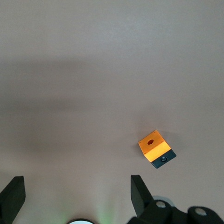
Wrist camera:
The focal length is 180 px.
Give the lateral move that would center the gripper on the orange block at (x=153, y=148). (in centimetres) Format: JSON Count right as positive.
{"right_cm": 19.7}
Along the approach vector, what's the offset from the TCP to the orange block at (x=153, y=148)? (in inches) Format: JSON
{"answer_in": 13.4}
